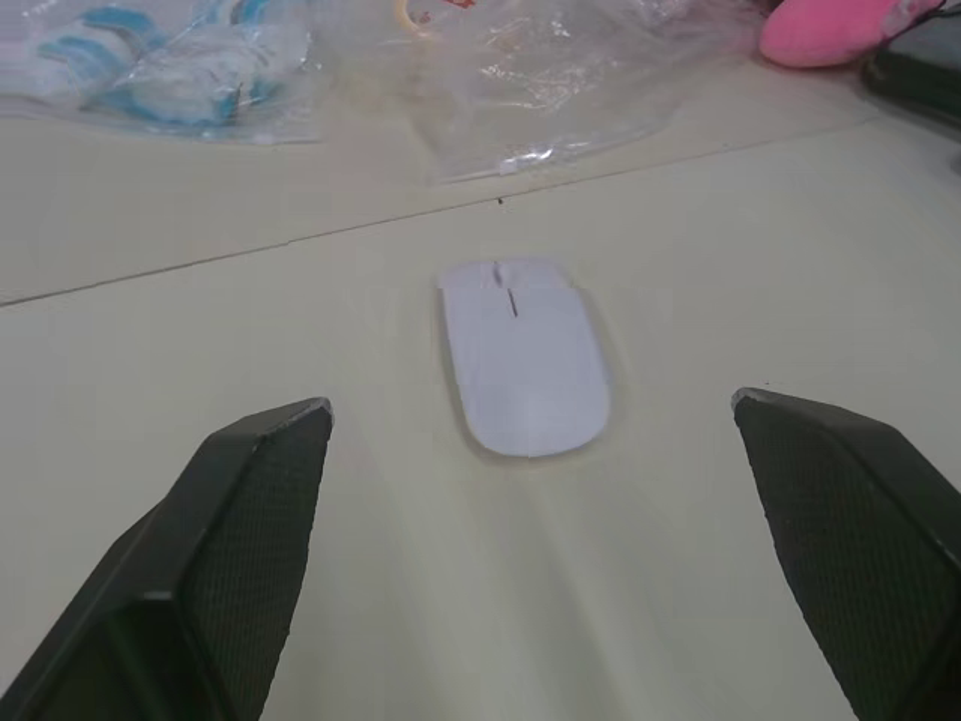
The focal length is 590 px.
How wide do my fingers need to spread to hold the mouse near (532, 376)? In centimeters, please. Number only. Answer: 6.0
